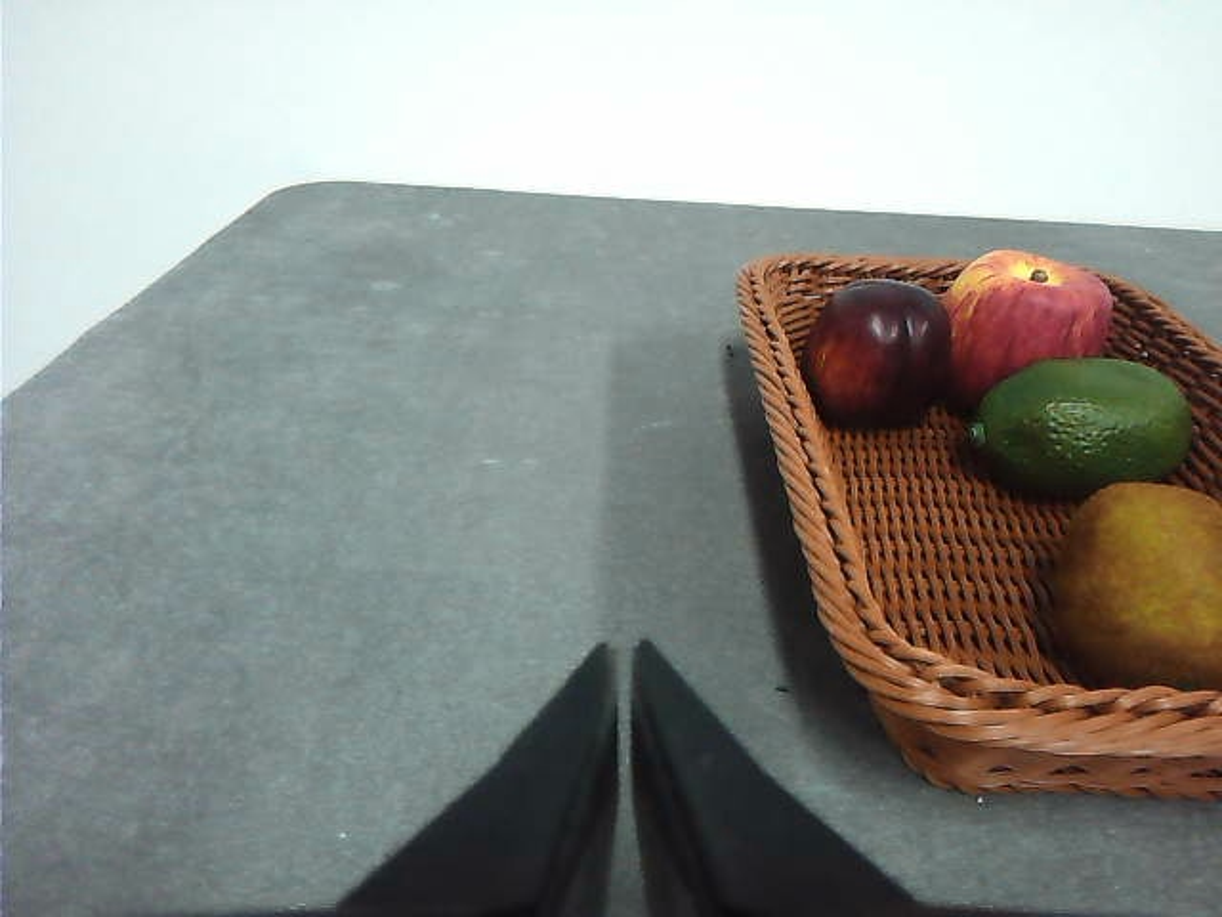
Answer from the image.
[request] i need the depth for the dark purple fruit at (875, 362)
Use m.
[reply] 0.361 meters
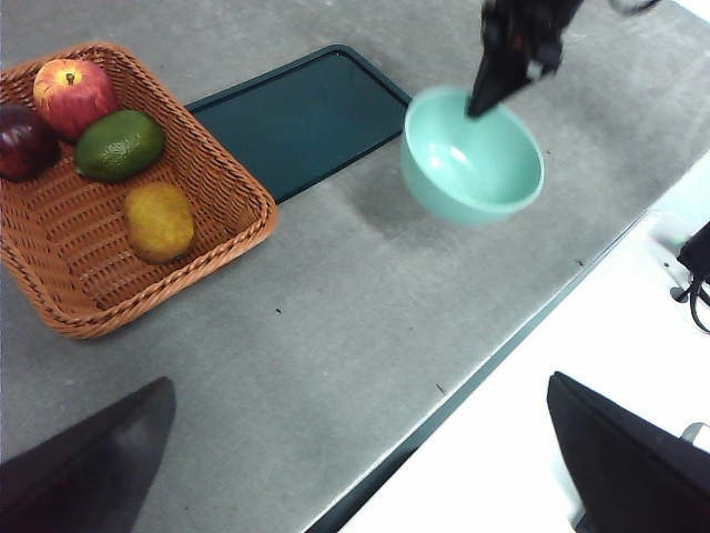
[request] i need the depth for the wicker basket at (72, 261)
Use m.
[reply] 0.437 meters
